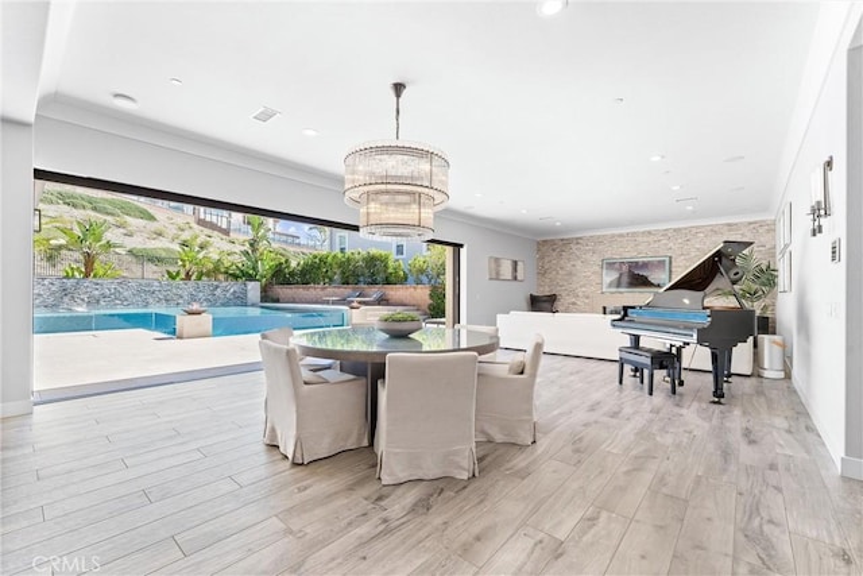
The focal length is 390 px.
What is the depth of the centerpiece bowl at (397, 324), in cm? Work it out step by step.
Edge pixels: (376, 323), (423, 323)
Actual span ≈ 37.6 cm
Span in the image = 423 - 376 = 47 px
Depth = focal length * actual span / span in the image = 390 * 37.6 / 47 = 312.0 cm
